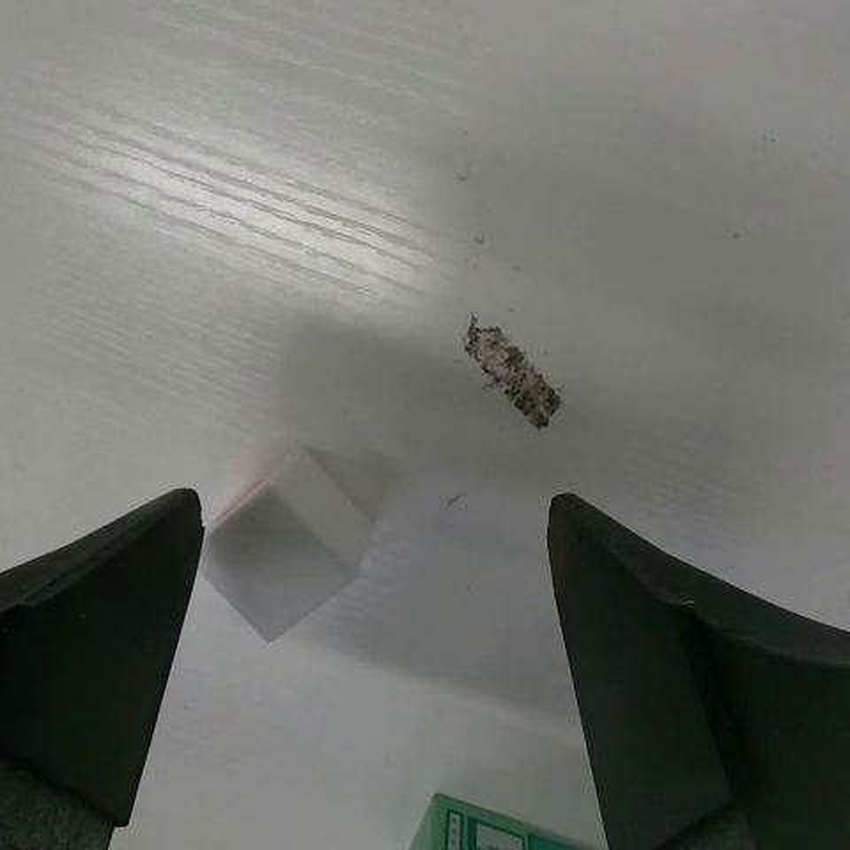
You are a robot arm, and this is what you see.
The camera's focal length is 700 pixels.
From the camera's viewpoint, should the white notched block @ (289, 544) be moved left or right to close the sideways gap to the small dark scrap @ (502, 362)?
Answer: Right.
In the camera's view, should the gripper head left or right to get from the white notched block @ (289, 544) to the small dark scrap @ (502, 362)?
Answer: Right.
